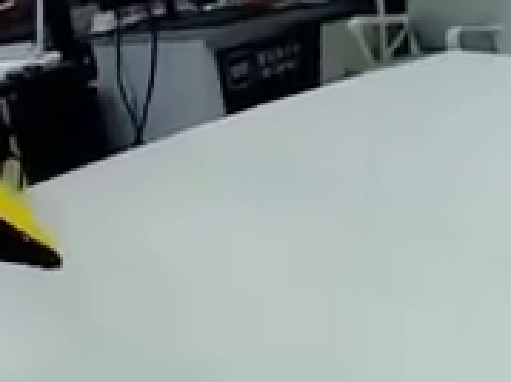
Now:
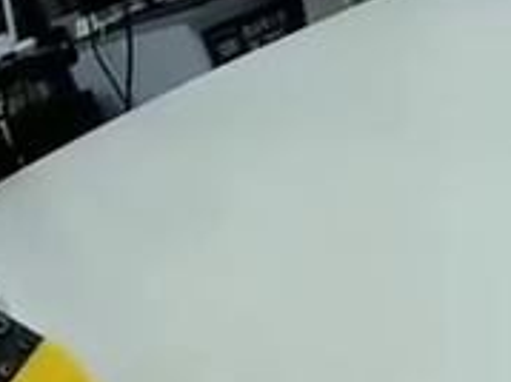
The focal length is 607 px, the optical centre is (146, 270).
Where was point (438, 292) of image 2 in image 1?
out of view
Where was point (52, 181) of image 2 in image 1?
[56, 207]
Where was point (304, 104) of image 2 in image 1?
[309, 181]
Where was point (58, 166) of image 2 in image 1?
[63, 191]
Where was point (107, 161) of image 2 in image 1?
[112, 198]
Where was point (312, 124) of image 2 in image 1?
[314, 208]
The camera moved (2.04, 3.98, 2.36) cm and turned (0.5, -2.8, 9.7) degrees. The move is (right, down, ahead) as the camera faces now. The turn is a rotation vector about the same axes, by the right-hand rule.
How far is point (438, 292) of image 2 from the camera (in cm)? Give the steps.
Same point in image 1: out of view, so can't triangulate
Depth by eye ~ 20.0 cm
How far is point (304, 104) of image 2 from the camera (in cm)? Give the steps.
Same point in image 1: (309, 181)
Lens distortion: too large to triangulate
Depth by eye ~ 46.8 cm
